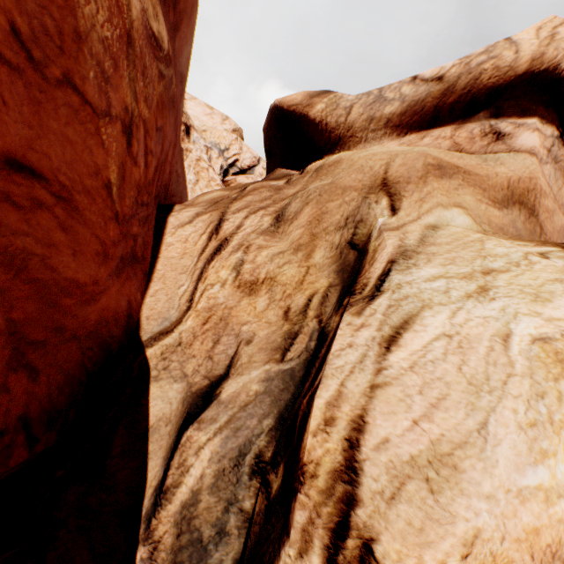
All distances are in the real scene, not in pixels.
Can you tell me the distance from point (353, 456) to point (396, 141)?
6.61 metres

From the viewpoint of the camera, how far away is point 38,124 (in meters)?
2.48

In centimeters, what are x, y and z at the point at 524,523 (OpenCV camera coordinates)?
(154, 154, 179)

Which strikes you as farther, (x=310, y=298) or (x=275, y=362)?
(x=310, y=298)

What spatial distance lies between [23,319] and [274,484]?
3.05m

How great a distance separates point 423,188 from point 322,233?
5.43 feet

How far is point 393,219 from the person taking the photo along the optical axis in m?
4.13

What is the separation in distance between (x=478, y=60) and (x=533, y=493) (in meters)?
7.22

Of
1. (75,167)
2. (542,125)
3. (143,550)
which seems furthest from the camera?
(542,125)

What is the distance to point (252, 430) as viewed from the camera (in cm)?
360

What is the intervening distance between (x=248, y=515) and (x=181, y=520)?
0.79m

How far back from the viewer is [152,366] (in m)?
4.35

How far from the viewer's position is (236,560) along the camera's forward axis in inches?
131

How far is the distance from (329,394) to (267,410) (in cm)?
162

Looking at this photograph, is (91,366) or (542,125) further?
(542,125)

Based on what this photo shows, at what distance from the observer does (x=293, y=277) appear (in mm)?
4551

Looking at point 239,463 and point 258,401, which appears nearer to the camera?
point 239,463

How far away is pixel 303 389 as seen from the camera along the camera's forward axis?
3611 mm

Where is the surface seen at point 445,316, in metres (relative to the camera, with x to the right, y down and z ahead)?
(1.55, 0.33, 2.68)

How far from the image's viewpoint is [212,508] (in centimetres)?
337

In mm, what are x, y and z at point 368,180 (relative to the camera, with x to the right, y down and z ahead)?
(1428, -1675, 4641)

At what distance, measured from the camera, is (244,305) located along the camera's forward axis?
467 centimetres

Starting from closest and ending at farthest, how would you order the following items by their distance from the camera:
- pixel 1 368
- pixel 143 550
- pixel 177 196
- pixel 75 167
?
1. pixel 1 368
2. pixel 75 167
3. pixel 143 550
4. pixel 177 196
